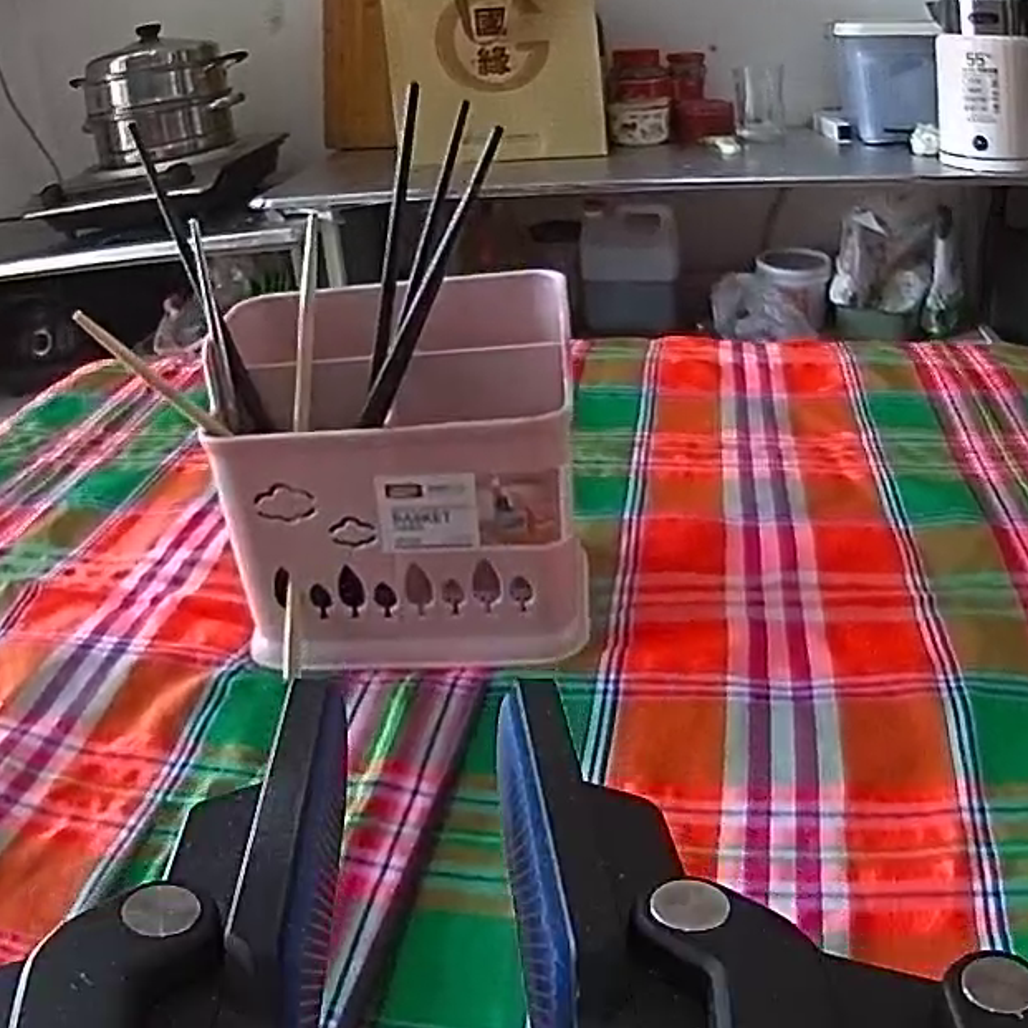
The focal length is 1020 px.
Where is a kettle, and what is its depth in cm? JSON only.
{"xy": [995, 111], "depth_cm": 108.8}
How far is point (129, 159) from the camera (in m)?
1.518
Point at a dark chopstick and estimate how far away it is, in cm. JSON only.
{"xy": [369, 366], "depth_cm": 42.3}
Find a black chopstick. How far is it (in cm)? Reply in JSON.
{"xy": [424, 292], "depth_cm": 37.4}
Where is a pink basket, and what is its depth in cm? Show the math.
Pixel: (424, 537)
Opposite edges: (217, 490), (569, 465)
Size in pixels = sqrt((569 - 217)^2 + (490 - 465)^2) = 353 px
Real size: about 14.0 cm
Depth = focal length * real size / size in pixels = 1020 * 14.0 / 353 = 40.5 cm
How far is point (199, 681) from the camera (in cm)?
42.3
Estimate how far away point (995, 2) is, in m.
1.043
